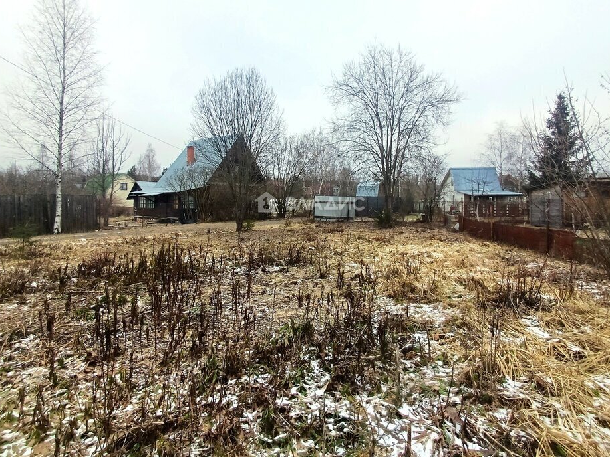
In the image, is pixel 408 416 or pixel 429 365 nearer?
pixel 408 416

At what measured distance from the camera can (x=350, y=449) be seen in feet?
5.59

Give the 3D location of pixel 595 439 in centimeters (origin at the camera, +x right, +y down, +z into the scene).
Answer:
(152, 110, 160)

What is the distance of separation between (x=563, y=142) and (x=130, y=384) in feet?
24.4

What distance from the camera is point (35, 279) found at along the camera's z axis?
5.08m

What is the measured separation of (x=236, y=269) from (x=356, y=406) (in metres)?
4.12

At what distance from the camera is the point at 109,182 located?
26.7 m

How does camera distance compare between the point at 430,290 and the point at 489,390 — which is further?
the point at 430,290

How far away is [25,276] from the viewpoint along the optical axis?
501cm

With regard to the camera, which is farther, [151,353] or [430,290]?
[430,290]

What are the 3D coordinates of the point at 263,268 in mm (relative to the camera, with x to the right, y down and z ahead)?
(-755, 728, 5740)

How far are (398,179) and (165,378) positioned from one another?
18911mm

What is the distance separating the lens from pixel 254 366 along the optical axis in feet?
8.21

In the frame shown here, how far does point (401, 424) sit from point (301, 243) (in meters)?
6.68

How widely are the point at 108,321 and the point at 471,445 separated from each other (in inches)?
119

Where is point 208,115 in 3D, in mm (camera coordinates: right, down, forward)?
(-3672, -4328, 11946)

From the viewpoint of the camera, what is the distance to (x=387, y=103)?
726 inches

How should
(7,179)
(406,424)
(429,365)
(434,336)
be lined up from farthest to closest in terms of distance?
(7,179) > (434,336) > (429,365) > (406,424)

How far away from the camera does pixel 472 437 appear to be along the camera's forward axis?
5.59 ft

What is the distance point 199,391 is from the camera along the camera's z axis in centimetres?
217

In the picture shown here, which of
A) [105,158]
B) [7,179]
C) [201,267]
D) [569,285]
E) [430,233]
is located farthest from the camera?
[7,179]

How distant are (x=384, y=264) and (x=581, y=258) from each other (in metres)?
3.70

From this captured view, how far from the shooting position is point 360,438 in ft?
5.81
